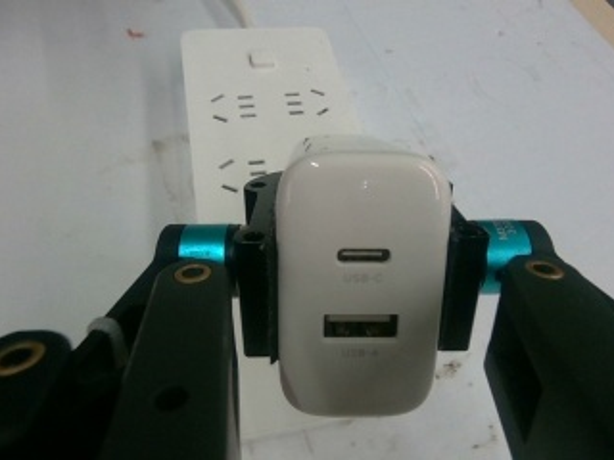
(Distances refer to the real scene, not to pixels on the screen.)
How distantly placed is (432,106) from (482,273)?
217mm

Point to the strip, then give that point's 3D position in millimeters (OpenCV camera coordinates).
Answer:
(263,106), at (-23, -65, 219)

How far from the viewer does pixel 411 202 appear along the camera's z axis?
8.1cm

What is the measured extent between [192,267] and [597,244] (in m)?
0.253

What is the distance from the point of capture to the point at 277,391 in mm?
161

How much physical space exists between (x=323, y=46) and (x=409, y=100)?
0.070 m

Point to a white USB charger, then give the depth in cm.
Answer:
(359, 288), 8.5 cm

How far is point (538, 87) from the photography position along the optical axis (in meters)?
0.301

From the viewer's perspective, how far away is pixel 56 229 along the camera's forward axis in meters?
0.205

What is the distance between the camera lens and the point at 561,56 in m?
0.322

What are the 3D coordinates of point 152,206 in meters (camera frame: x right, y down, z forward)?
(-0.080, -0.013, 0.217)

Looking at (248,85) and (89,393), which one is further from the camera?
(248,85)

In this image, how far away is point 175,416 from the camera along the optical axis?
48 mm

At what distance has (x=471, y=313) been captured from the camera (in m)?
0.089

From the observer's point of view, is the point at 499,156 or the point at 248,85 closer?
the point at 248,85

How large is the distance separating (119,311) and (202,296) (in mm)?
18

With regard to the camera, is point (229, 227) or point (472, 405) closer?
point (229, 227)

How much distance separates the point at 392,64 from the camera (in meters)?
0.291

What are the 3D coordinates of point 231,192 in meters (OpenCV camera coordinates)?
(-0.035, -0.017, 0.193)
